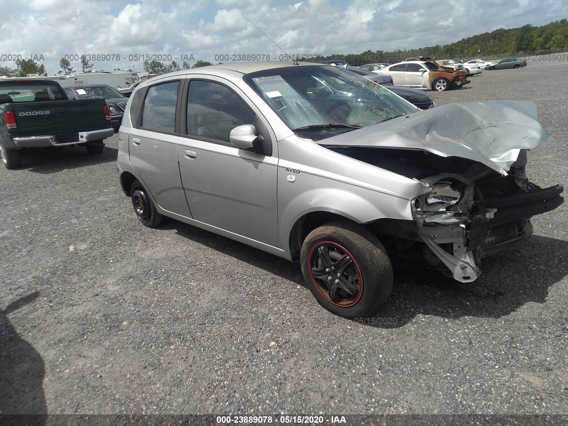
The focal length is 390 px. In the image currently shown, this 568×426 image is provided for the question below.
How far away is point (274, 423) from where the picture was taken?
2217 mm

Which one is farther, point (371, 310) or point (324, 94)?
point (324, 94)

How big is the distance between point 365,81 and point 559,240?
8.33ft

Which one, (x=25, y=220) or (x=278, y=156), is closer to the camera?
(x=278, y=156)

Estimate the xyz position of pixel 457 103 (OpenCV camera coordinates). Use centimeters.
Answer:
(156, -98, 349)

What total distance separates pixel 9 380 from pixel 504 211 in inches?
147

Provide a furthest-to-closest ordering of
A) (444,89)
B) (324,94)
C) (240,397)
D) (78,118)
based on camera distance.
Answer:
(444,89)
(78,118)
(324,94)
(240,397)

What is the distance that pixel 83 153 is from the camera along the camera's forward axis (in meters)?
10.5

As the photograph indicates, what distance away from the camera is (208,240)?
183 inches

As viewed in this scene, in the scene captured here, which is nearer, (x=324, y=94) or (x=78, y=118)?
(x=324, y=94)

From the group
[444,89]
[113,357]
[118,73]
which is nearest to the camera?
[113,357]

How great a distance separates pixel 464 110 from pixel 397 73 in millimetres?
18211

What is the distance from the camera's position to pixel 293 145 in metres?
3.03

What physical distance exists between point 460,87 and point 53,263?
20.5m

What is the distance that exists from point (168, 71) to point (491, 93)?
15130mm

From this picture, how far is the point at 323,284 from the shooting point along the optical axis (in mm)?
3105

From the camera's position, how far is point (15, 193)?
23.7 feet

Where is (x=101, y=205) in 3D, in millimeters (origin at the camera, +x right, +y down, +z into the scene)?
(-2903, -117, 6164)

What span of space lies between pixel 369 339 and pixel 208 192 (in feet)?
6.45

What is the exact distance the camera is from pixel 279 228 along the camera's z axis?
3246 mm

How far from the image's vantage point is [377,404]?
226cm

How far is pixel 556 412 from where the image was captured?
2.09m

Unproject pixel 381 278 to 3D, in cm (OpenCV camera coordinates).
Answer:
(68, 46, 272)
